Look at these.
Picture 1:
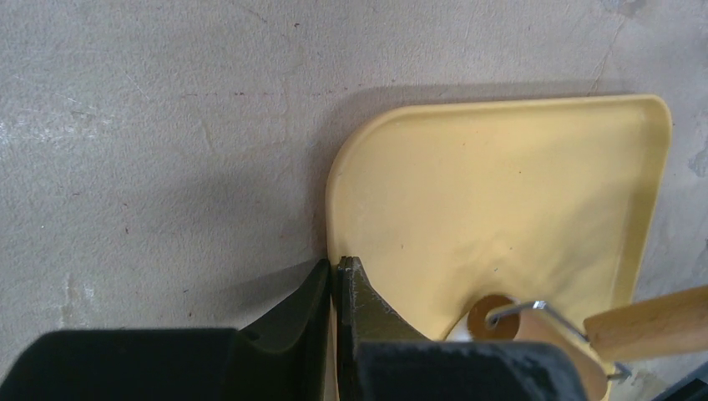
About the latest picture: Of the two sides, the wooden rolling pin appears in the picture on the right.
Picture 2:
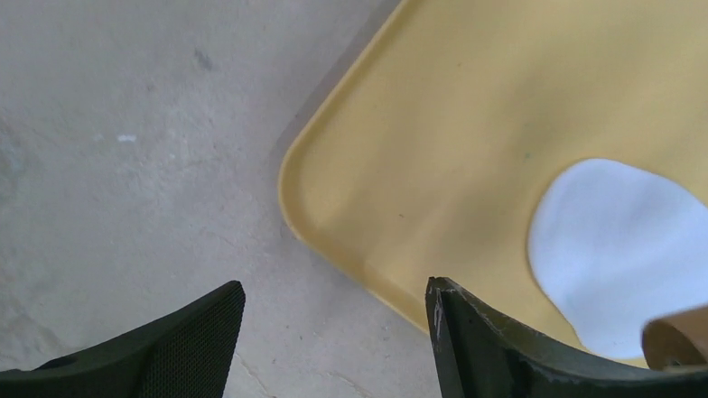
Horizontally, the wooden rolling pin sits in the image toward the right.
